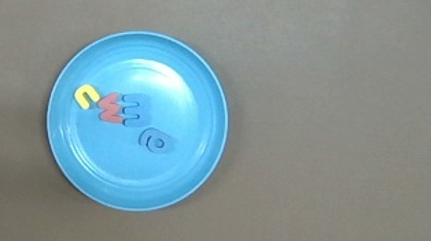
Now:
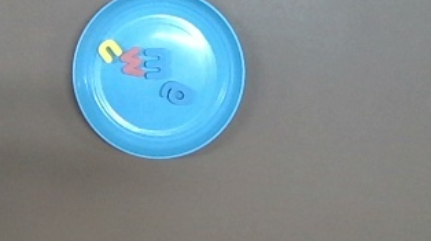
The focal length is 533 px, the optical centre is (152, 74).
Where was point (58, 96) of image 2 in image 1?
[31, 143]
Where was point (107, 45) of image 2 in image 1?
[84, 91]
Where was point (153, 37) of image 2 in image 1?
[132, 82]
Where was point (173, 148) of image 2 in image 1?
[152, 199]
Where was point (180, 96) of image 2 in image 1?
[160, 144]
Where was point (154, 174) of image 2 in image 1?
[132, 226]
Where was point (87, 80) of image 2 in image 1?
[62, 127]
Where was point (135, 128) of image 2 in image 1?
[112, 177]
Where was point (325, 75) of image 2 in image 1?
[310, 123]
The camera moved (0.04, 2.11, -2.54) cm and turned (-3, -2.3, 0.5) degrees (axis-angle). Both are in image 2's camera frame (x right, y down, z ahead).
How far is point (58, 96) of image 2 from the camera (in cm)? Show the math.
Same point in image 1: (31, 143)
Lens distortion: small
Without the rotation = (31, 143) rotated by (3, 2.3, -0.5) degrees = (54, 115)
Parallax in y = 115 − 96 = 19 px
Pixels from centre = 115 − 74 = 41 px
Depth = (focal length × move down − pixels from centre × move ahead) ÷ parallax = (533 × 2.11 − 41 × (-2.54)) ÷ 19 = (1124.63 − (-104.14)) ÷ 19 = 1228.77 ÷ 19 = 64.7 cm
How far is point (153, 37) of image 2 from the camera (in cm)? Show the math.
Same point in image 1: (132, 82)
Lens distortion: small
Without the rotation = (132, 82) rotated by (3, 2.3, -0.5) degrees = (153, 54)
Parallax in y = 54 − 37 = 17 px
Pixels from centre = 54 − 74 = -20 px
Depth = (focal length × move down − pixels from centre × move ahead) ÷ parallax = (533 × 2.11 − (-20) × (-2.54)) ÷ 17 = (1124.63 − 50.8) ÷ 17 = 1073.83 ÷ 17 = 63.2 cm
